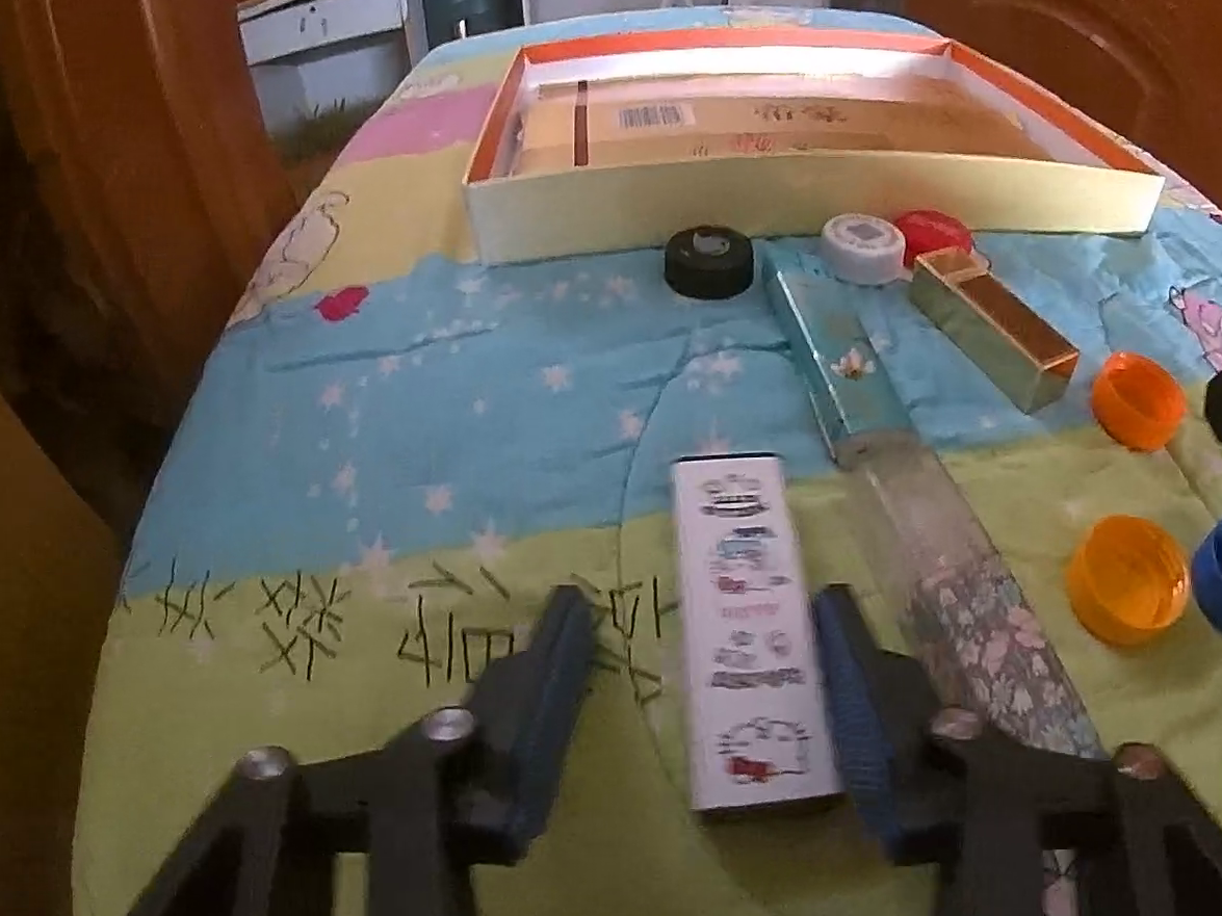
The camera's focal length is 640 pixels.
Operator: Determine whether the black cap @ (708,261) is wider than 5 cm.
Robot: No.
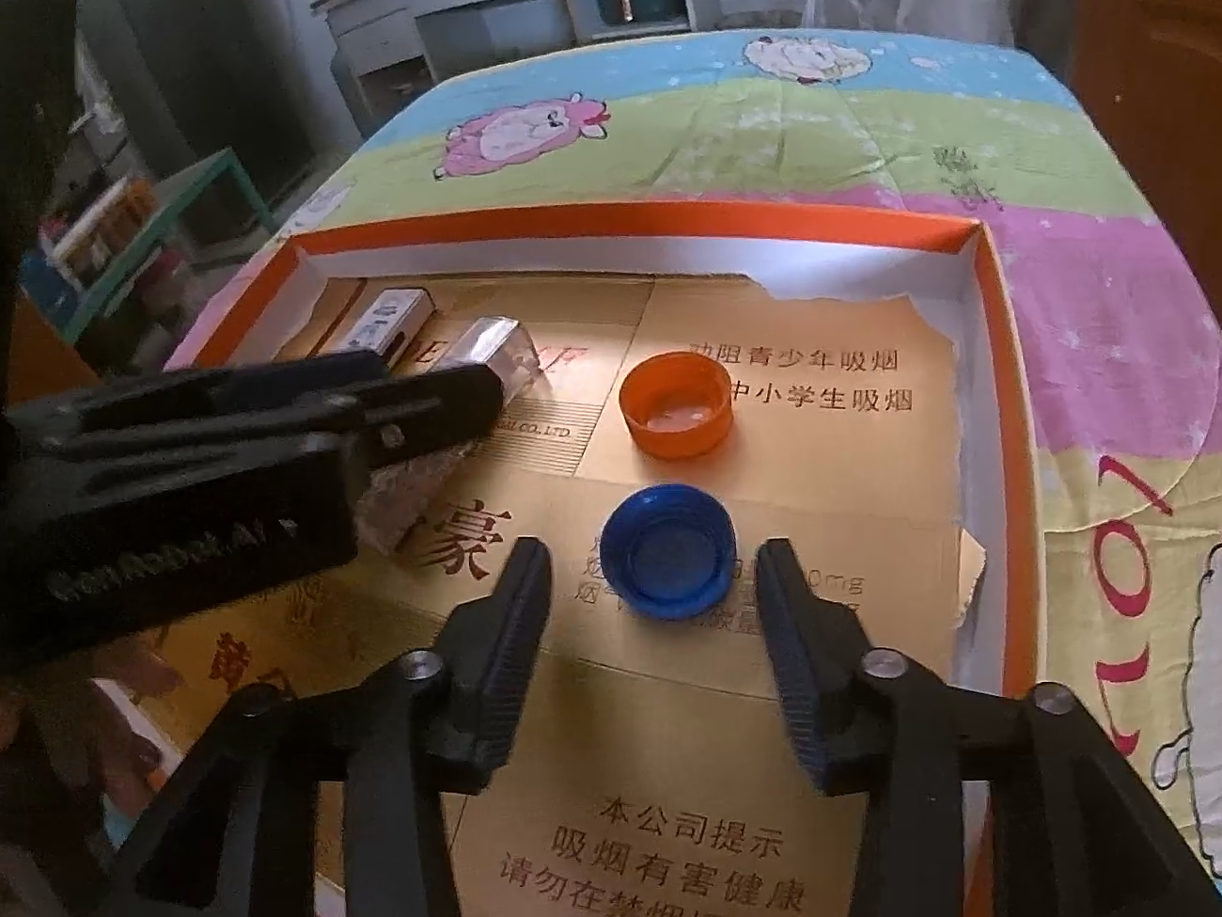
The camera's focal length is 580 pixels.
Operator: Determine whether the orange cap @ (676,397) is wider than 1.5 cm.
Robot: Yes.
